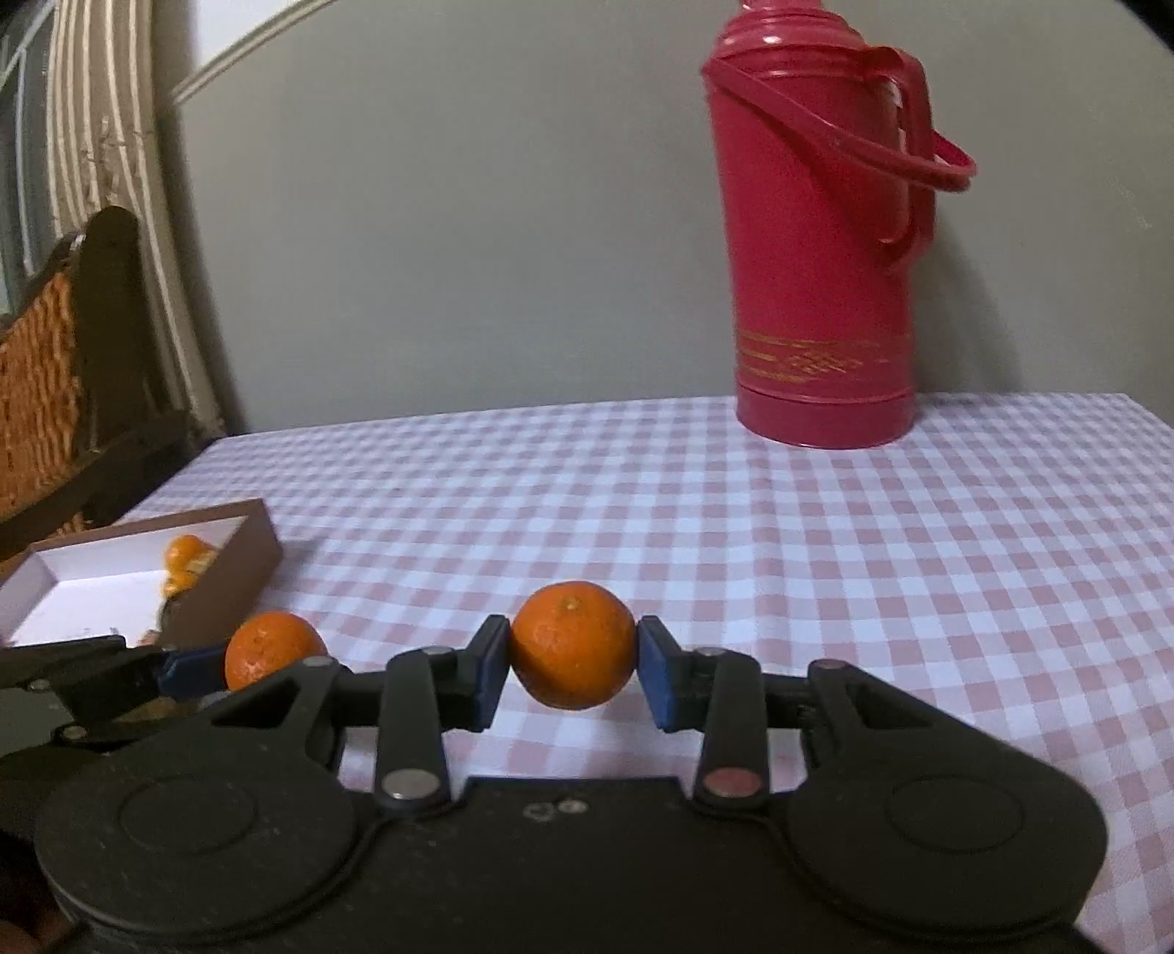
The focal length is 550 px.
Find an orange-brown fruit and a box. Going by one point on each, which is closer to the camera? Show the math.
Orange-brown fruit: pixel (572, 650), depth ≈ 12.8 cm
Box: pixel (119, 564), depth ≈ 33.7 cm
Depths: 12.8 < 33.7
Closer to the camera: orange-brown fruit
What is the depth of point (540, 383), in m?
0.563
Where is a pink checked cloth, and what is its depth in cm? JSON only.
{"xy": [988, 561], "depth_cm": 22.3}
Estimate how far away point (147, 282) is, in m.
0.562
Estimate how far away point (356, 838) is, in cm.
4.6
